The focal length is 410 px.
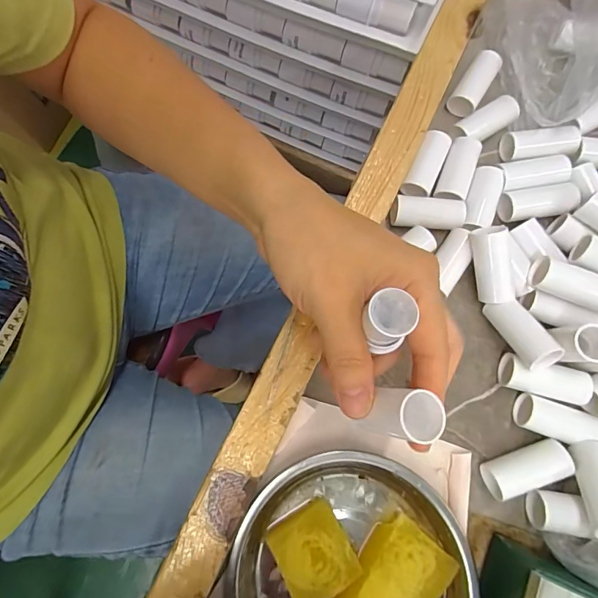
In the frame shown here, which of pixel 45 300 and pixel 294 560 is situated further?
pixel 45 300

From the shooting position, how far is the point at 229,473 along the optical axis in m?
0.241

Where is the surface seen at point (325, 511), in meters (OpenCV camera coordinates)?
(0.014, 0.123, 0.255)

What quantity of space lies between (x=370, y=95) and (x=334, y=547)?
36.6 cm

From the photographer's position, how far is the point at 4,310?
24.1cm

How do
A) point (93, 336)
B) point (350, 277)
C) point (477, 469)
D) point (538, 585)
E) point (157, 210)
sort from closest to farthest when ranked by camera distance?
point (350, 277) < point (538, 585) < point (477, 469) < point (93, 336) < point (157, 210)

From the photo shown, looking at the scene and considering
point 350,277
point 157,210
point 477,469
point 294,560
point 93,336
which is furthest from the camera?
point 157,210

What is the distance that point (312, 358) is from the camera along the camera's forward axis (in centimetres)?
25.4

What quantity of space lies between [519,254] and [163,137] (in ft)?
0.779

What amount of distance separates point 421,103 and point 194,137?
0.526 ft

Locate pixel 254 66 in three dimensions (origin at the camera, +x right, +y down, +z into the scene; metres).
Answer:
(-0.048, -0.242, 0.404)

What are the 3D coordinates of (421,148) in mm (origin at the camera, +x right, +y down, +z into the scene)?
(83, -105, 281)

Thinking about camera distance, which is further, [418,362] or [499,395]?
[499,395]

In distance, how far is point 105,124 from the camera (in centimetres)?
27.7

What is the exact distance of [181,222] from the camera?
0.407 meters

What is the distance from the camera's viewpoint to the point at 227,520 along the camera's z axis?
0.238 m

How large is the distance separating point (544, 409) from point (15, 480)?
0.378 m

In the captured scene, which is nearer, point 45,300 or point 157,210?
point 45,300

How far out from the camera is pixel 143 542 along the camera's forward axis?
1.187 ft

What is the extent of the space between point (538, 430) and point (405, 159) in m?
0.187

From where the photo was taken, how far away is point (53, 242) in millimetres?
309

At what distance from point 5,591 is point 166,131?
1.017 meters

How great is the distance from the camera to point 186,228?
0.408 m
